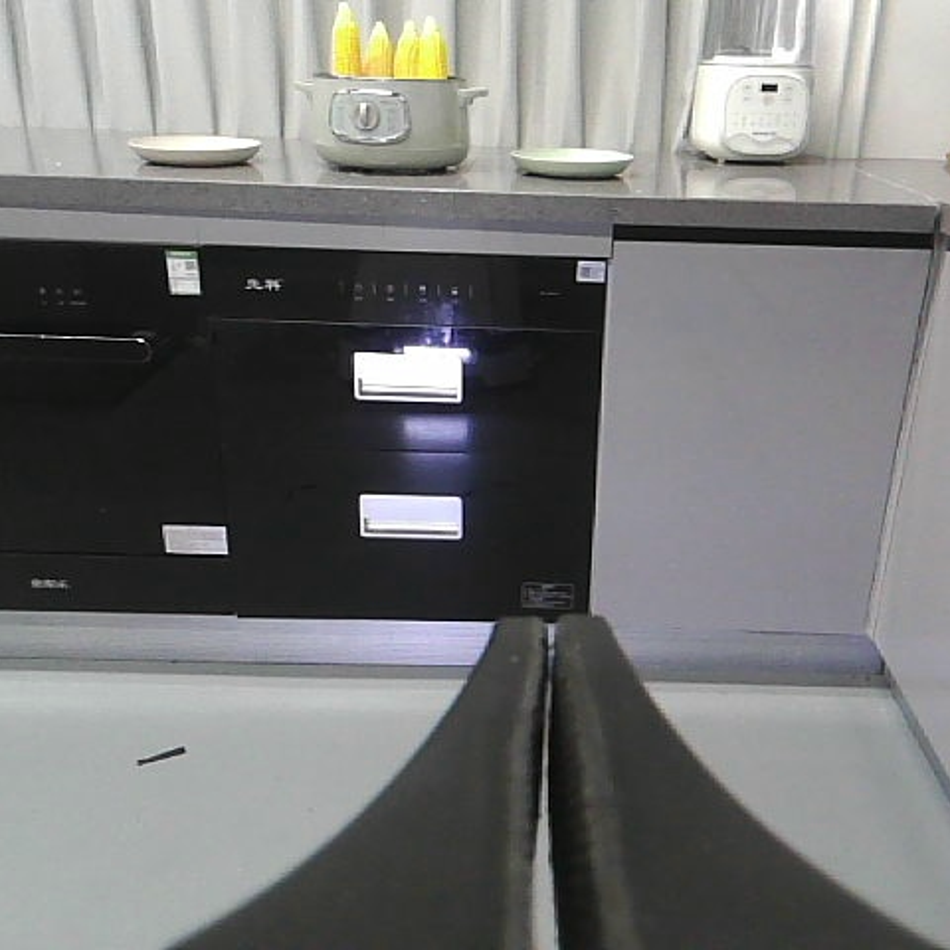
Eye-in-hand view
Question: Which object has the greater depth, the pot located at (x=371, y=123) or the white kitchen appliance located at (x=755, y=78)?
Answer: The white kitchen appliance.

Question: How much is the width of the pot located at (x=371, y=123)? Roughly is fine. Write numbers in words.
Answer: Twelve centimetres.

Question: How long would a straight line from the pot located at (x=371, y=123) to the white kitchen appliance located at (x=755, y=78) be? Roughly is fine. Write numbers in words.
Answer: Seventy centimetres.

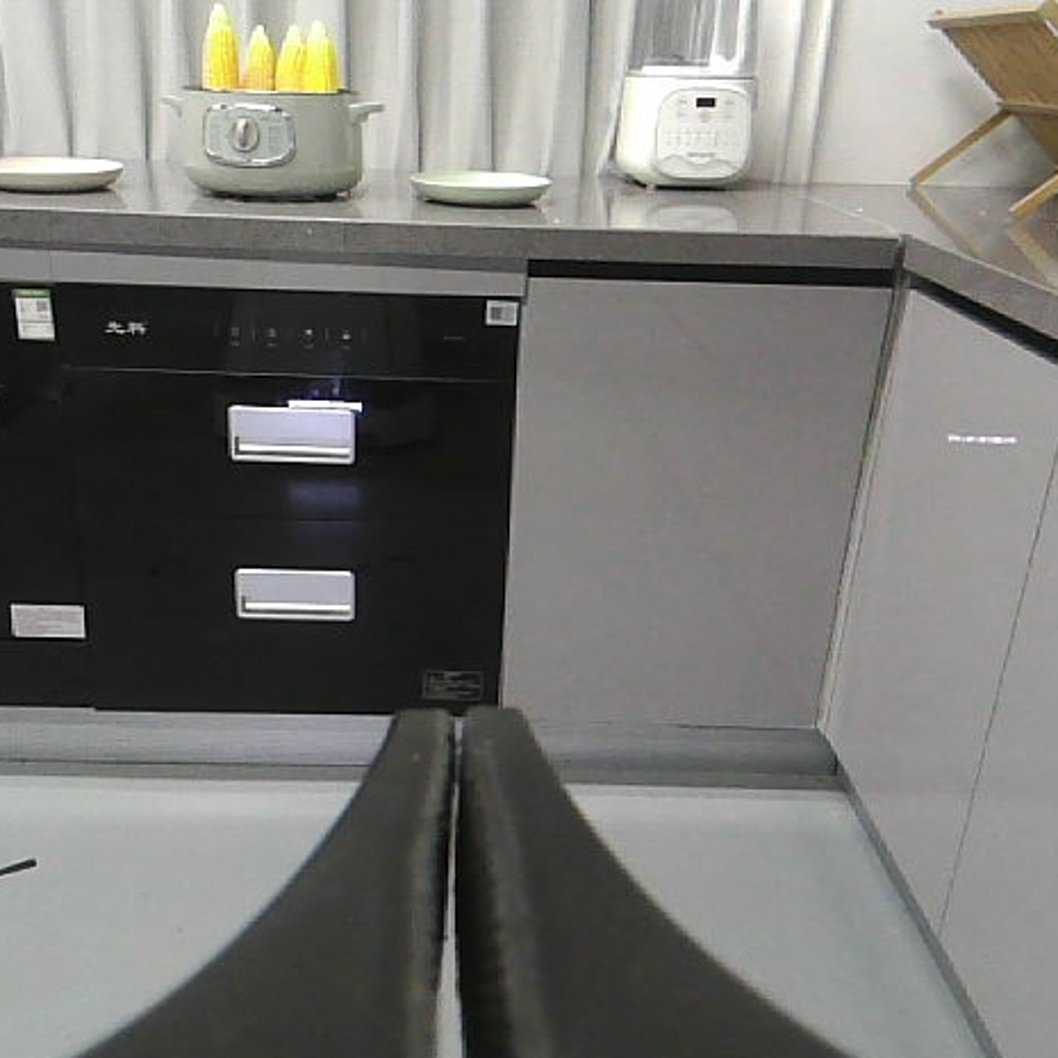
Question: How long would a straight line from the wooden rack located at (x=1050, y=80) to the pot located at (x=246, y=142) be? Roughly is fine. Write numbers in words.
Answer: One hundred eleven centimetres.

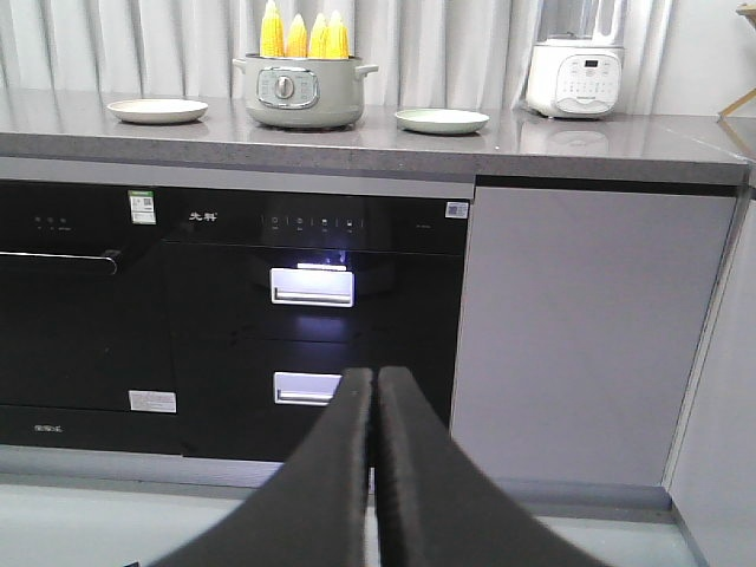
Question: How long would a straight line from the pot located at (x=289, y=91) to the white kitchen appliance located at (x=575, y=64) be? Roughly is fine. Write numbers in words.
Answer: Sixty-eight centimetres.

